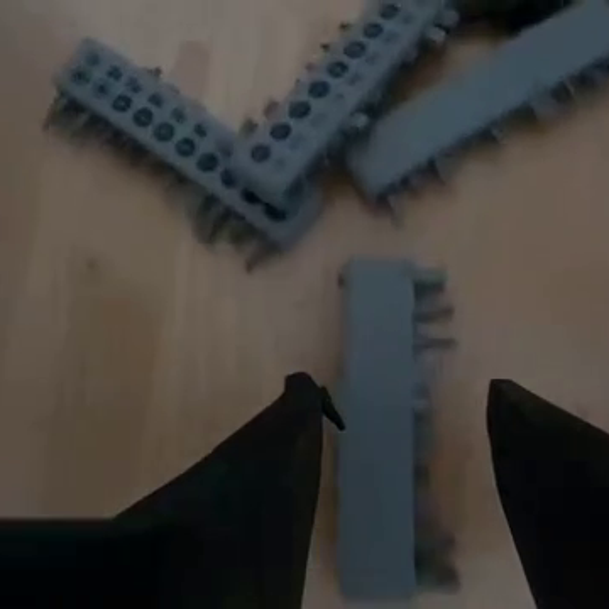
the short grey ridged metal strip at pixel (383, 406) depth from viewpoint (cm): 14
